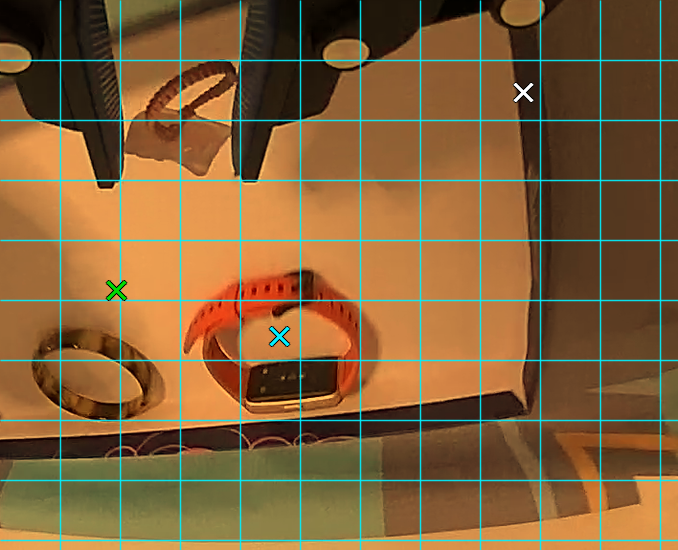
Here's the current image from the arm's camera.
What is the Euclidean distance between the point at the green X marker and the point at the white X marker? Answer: Approx. 0.177 m.
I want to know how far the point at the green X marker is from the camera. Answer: Approx. 0.236 m.
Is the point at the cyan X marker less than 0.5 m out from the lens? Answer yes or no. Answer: Yes.
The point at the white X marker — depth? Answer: Approx. 0.159 m.
